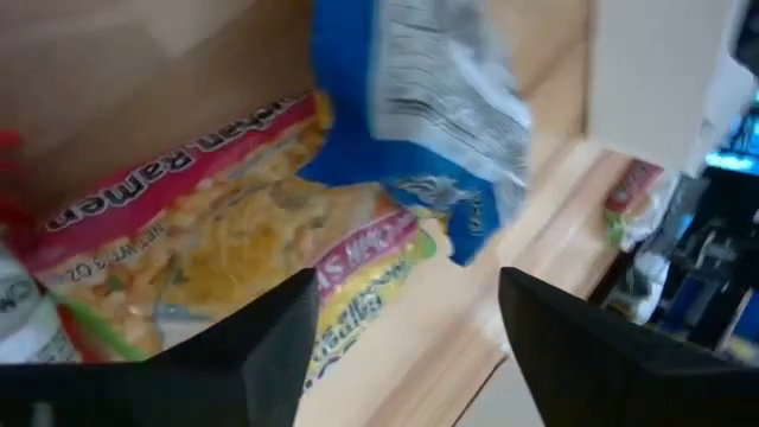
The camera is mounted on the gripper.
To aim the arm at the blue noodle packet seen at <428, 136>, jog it one centimetre right and four centimetres up.
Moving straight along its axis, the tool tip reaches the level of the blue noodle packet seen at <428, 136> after two centimetres.
